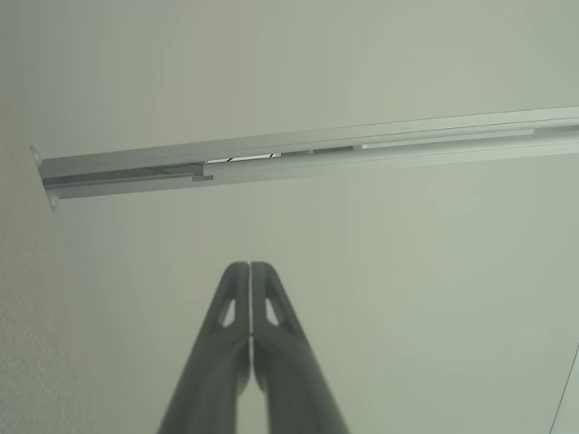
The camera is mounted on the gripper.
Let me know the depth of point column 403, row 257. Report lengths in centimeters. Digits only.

77.2

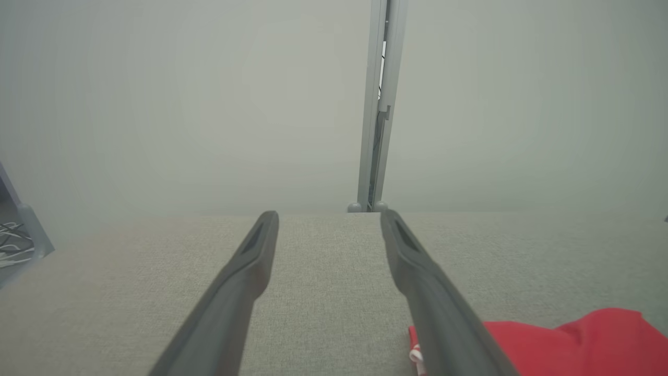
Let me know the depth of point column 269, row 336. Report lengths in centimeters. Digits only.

21.7

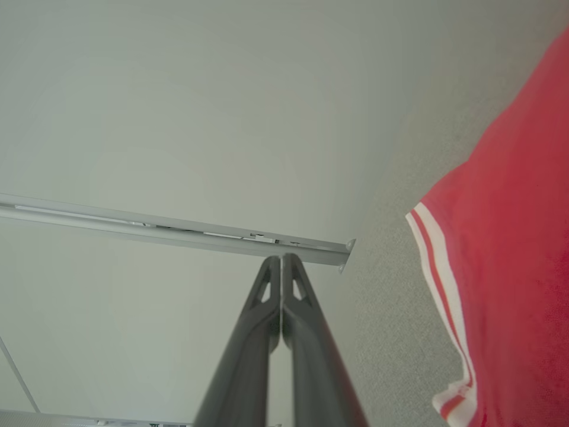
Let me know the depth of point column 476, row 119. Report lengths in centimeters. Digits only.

22.8

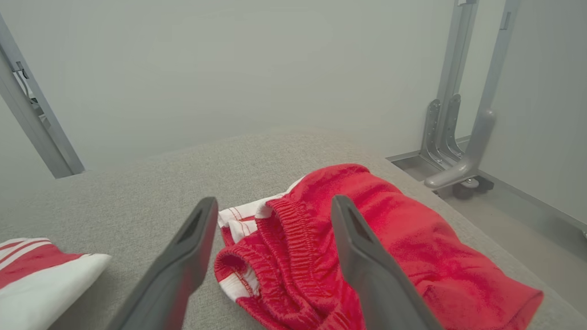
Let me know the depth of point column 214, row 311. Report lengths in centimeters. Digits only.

18.4

